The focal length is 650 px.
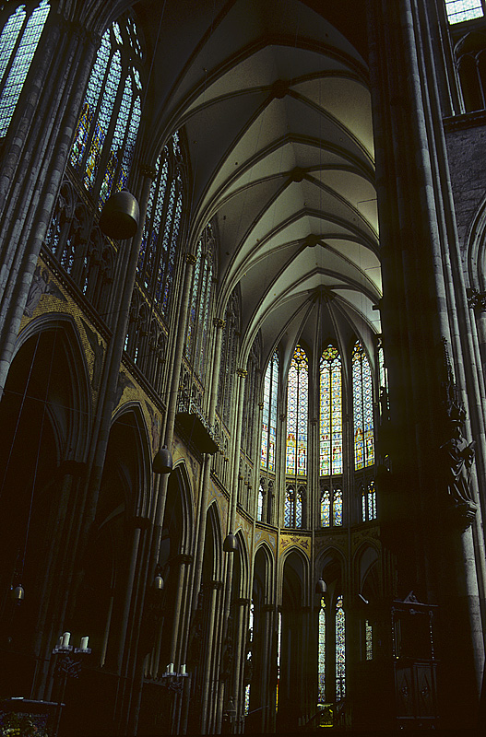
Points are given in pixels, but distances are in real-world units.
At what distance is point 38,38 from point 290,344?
20.7 meters

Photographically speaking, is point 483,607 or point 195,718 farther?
point 195,718

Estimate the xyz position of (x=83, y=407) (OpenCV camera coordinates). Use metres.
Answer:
(-3.47, 0.85, 14.12)

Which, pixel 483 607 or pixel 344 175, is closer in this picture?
pixel 483 607

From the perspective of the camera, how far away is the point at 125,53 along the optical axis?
17.8m

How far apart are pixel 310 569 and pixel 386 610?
22125 millimetres

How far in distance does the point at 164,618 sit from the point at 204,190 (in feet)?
45.2

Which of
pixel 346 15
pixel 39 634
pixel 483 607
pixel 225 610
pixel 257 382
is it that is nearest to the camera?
pixel 483 607

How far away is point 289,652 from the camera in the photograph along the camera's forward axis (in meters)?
29.0

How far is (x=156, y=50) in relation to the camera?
62.4ft

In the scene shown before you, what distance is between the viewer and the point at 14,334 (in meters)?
10.7

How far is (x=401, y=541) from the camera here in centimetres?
841

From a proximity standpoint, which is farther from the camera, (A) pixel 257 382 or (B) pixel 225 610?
(A) pixel 257 382

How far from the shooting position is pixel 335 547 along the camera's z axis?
2877 cm

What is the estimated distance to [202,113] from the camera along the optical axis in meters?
21.2

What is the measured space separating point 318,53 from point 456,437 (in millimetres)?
15298

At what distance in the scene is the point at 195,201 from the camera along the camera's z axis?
72.7 ft

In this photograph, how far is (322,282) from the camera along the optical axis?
30625mm

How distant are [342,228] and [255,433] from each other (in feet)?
32.8

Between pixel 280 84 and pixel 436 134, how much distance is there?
1102 cm

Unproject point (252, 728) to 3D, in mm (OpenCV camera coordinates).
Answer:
(360, 14072, 25359)

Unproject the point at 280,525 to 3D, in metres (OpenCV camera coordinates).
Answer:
(1.73, 7.18, 29.64)

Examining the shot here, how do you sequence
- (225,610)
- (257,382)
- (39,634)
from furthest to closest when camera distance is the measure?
(257,382), (225,610), (39,634)
